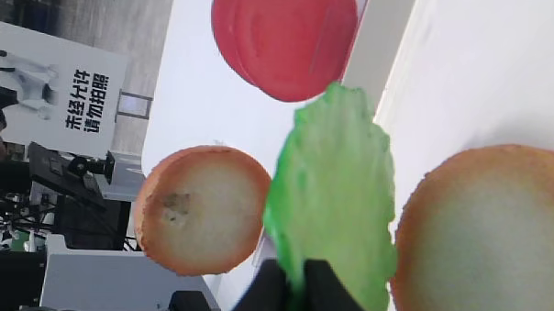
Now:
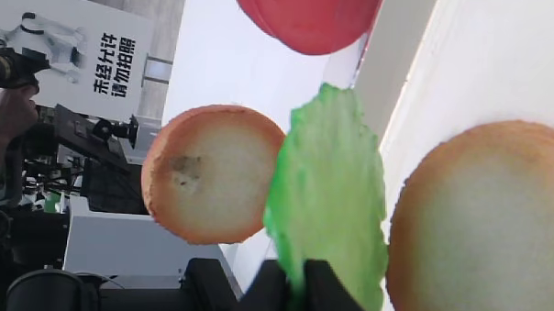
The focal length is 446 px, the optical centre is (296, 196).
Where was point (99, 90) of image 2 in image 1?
[71, 126]
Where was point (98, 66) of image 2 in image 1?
[71, 102]
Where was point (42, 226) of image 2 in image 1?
[18, 265]
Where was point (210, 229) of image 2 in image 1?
[198, 261]
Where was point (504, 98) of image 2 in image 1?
[457, 139]
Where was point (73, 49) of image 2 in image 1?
[45, 85]
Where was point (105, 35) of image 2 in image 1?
[77, 71]
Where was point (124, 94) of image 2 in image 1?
[97, 130]
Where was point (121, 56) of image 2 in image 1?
[94, 92]
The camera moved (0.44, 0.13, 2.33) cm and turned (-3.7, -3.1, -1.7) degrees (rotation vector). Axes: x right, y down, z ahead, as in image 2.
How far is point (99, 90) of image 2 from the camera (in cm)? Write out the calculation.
In image 1: (71, 126)
Lens distortion: small
Corrected for the turn = (71, 126) rotated by (3.7, 3.1, 1.7) degrees = (100, 92)
Disparity in y = 92 − 90 = 2 px, too small to triangulate
Estimated depth ≈ 265.7 cm
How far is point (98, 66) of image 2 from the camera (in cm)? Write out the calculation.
In image 1: (71, 102)
Lens distortion: small
Corrected for the turn = (71, 102) rotated by (3.7, 3.1, 1.7) degrees = (100, 68)
Disparity in x = 100 − 98 = 2 px, too small to triangulate
Estimated depth ≈ 260.6 cm
